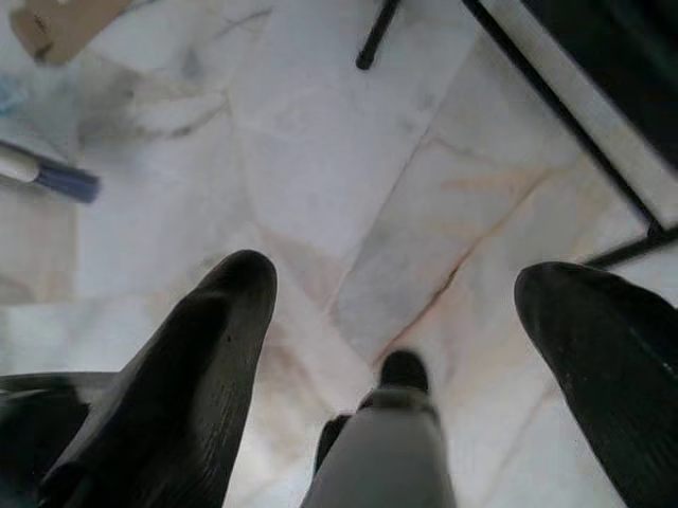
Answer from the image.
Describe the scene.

The camera looks down at a pale, marble-like floor, with dark gripper fingers and a grey part with a black tip in the foreground. Thin black rods stand at the top and right. At the left edge are a brown piece and a white object with a dark blue end.

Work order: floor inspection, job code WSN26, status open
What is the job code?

WSN26

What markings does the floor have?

It has irregular grey and rusty-brown veins over a pale surface.

Judging from the image, how far is point column 455, row 112 from point column 335, row 375, in centimetres? Number only.

42.5

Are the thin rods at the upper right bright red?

No, the thin rods at the upper right are black.

